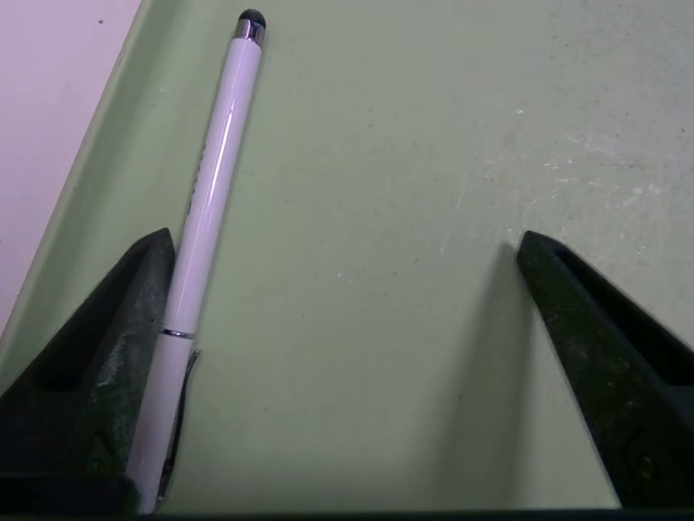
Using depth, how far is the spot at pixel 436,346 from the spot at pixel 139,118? 0.104 meters
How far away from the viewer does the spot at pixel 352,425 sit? 0.122 meters
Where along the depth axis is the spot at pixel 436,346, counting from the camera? 0.125 meters
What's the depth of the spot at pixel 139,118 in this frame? 0.129 meters
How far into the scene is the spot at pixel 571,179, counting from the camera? 0.132 meters
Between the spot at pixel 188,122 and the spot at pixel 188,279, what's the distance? 0.045 meters
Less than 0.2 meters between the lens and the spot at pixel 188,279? yep
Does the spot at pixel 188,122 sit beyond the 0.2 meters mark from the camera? nope
